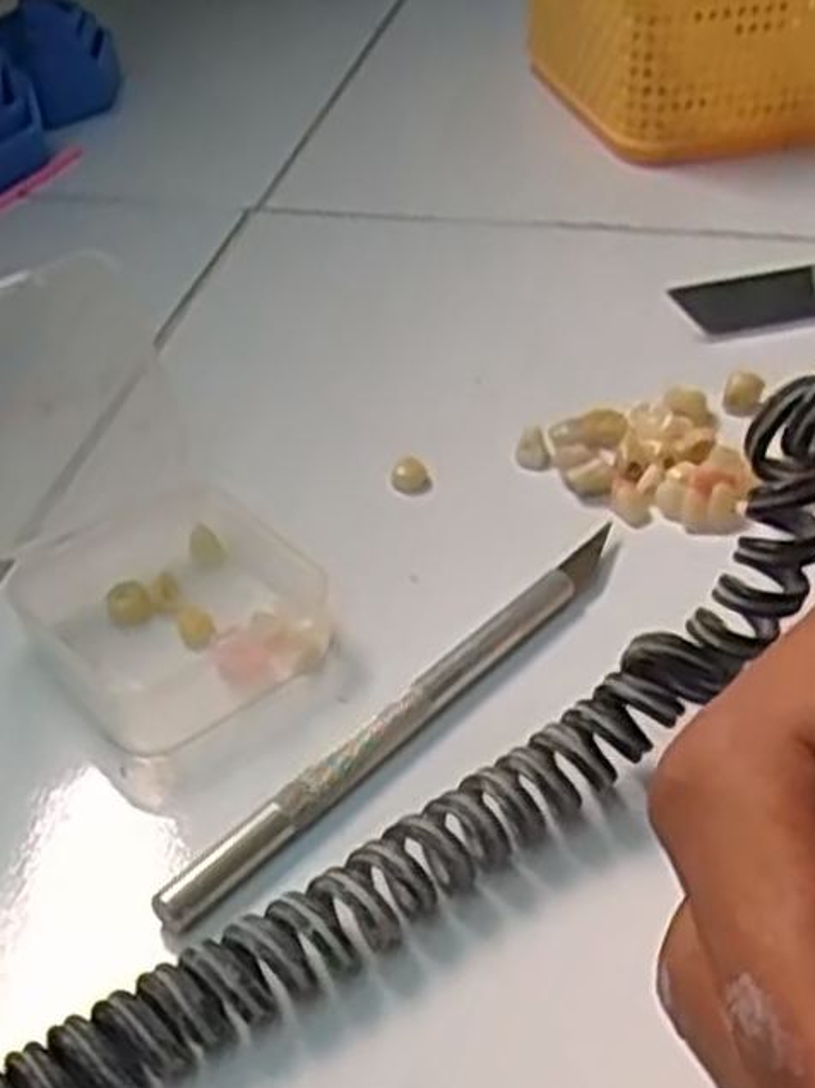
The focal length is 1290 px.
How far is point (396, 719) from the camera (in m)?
0.259
